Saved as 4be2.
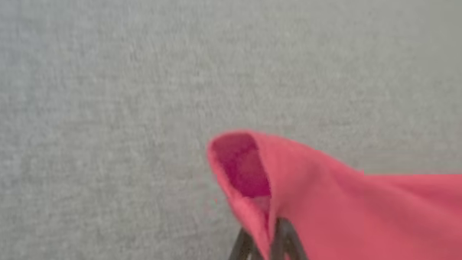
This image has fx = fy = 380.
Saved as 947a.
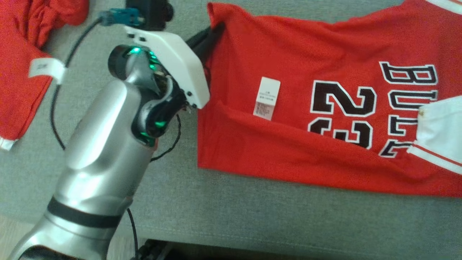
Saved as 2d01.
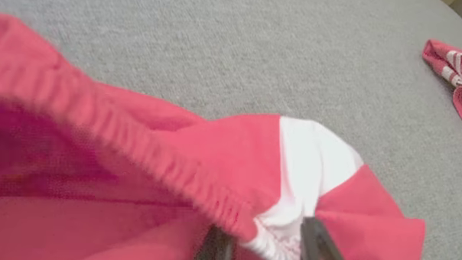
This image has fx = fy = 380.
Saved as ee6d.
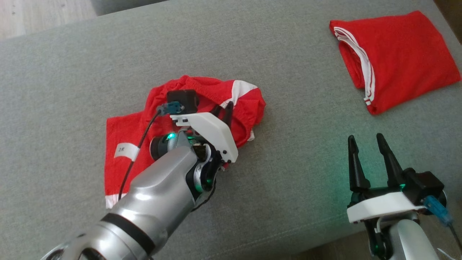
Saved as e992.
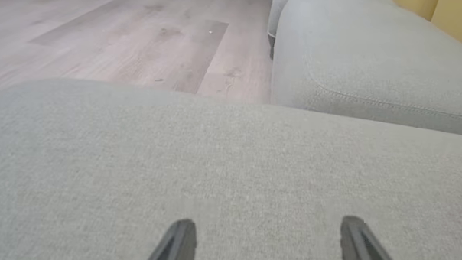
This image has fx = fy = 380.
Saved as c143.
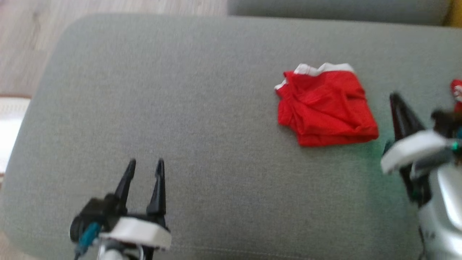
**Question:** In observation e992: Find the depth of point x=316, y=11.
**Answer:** 1170 millimeters

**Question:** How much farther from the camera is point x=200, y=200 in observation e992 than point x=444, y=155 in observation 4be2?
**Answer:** 81 millimeters

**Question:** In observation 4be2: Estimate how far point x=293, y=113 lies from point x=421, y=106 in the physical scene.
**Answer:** 85 millimeters

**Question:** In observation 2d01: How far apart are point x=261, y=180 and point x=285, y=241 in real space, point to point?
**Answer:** 20 millimeters

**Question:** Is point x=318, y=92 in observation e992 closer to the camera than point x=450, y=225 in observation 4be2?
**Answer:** Nope

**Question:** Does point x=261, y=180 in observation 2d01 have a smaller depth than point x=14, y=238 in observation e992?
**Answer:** Yep

